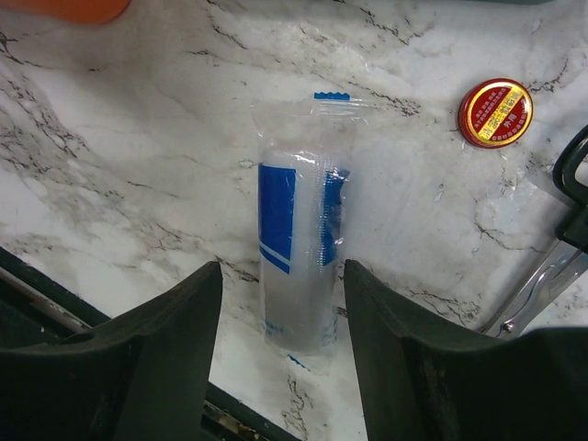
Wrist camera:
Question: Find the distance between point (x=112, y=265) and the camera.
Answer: approximately 187 millimetres

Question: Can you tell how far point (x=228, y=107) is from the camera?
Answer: approximately 157 millimetres

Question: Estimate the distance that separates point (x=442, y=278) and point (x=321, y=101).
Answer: approximately 95 millimetres

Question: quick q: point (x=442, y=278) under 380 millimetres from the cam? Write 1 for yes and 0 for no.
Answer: 1

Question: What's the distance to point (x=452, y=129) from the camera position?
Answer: approximately 146 millimetres

